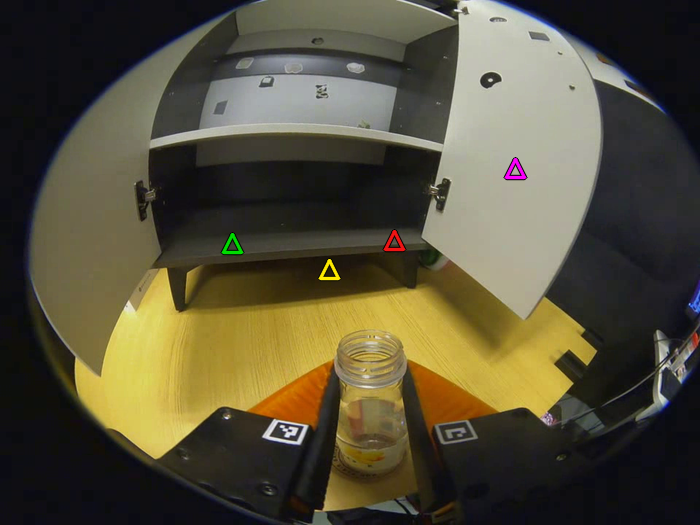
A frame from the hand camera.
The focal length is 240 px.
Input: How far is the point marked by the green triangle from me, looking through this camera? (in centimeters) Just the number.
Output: 32
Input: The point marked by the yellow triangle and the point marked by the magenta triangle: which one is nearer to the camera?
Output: point marked by the magenta triangle
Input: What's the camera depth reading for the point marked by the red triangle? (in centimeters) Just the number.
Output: 36
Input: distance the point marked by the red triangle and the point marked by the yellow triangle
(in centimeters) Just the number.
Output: 16
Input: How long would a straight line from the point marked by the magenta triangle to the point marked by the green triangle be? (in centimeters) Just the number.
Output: 39
